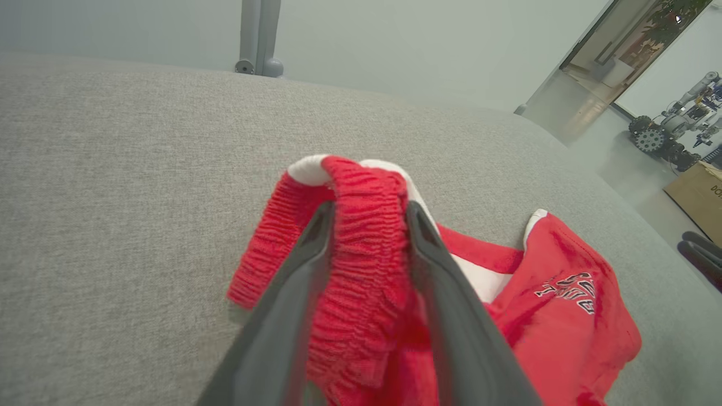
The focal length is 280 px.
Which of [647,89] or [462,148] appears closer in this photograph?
[462,148]

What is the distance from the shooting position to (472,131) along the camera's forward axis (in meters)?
0.38

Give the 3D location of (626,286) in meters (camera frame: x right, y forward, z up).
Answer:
(0.270, 0.269, -0.096)

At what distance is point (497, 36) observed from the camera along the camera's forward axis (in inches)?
30.01

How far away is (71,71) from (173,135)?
0.12 metres

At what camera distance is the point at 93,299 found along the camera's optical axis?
0.377ft

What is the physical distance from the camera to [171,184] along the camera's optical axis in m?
0.16

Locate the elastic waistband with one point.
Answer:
(366,186)

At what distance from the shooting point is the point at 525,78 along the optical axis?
938mm

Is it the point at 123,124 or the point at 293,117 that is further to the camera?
the point at 293,117

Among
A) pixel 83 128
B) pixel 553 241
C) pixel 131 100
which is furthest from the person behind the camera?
pixel 553 241

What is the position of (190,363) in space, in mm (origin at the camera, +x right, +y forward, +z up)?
(-72, 113, -72)

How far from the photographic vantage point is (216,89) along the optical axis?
0.25m

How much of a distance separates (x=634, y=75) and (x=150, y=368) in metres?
4.66

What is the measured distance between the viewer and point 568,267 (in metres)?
0.23

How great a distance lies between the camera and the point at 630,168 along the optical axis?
2.05m

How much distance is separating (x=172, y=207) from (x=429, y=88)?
2.606 feet

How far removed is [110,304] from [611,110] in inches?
177.30
